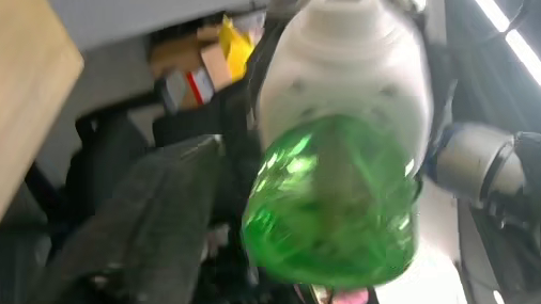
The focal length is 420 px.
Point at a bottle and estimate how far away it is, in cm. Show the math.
Location: (329, 205)
Edges: (327, 286), (334, 116)
Span in the image = √((334 − 327)² + (286 − 116)²) = 170 px
Actual span ≈ 3.8 cm
Distance = focal length × actual span ÷ span in the image = 420 × 3.8 ÷ 170 = 9.4 cm
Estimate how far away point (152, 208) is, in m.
0.068
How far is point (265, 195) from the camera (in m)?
0.097
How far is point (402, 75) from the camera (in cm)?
11.2
